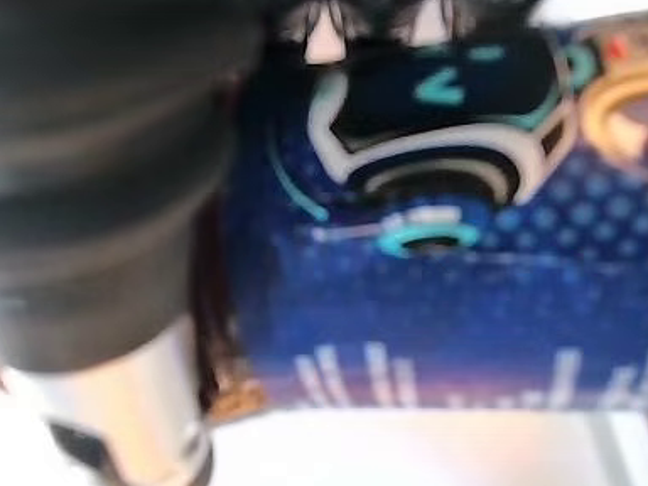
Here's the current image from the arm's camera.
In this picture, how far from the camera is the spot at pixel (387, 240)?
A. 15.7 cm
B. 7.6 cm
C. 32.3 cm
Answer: B
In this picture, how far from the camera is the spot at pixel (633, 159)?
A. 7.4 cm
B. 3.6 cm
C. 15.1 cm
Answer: A
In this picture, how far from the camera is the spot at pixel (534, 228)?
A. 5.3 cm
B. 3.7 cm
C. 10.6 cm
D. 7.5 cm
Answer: D
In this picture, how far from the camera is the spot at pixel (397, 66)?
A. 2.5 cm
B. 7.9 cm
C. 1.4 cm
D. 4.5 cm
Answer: B
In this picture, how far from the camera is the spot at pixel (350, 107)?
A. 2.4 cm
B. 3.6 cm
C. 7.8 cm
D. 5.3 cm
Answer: C
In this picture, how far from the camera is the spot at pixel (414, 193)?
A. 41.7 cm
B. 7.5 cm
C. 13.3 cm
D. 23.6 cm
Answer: B
